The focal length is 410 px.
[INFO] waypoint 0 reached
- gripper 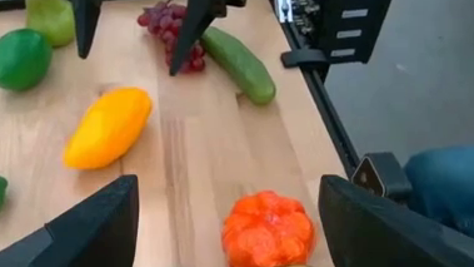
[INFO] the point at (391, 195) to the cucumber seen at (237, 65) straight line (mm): 229
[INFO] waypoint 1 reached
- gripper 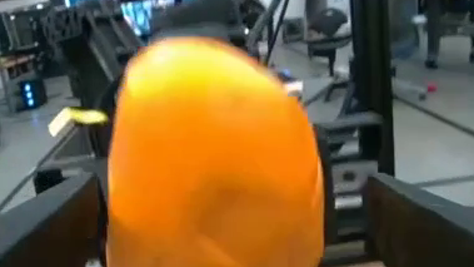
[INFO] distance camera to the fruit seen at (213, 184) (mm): 91
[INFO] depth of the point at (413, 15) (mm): 5108
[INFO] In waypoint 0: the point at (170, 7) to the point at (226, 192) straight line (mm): 279
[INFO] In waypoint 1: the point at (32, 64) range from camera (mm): 5648
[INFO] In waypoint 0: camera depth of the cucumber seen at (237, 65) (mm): 492
